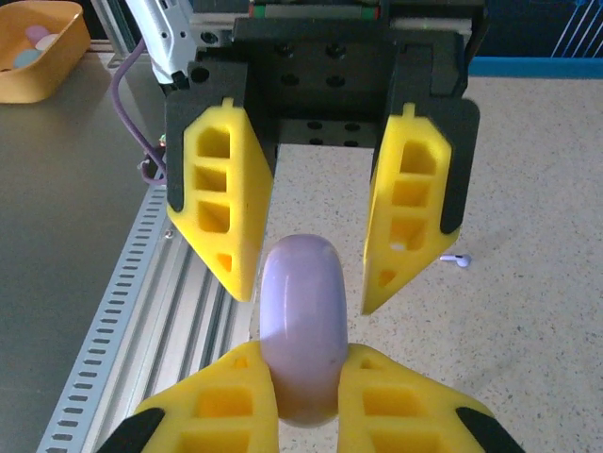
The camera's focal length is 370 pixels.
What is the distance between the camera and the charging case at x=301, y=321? about 7.8 cm
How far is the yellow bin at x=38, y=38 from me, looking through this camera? about 70.0 cm
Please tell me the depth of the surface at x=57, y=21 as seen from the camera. about 70.7 cm
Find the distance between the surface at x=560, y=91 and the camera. about 61.0 cm
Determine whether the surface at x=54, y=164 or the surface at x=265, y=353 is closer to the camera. the surface at x=265, y=353
